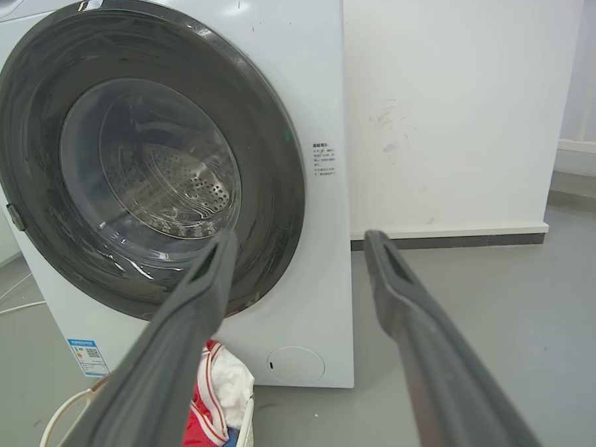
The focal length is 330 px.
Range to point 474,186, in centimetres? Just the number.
105.1
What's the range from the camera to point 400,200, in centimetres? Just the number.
110.1
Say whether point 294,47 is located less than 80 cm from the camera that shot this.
Yes
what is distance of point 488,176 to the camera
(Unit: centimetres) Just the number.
103.3
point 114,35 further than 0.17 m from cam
Yes
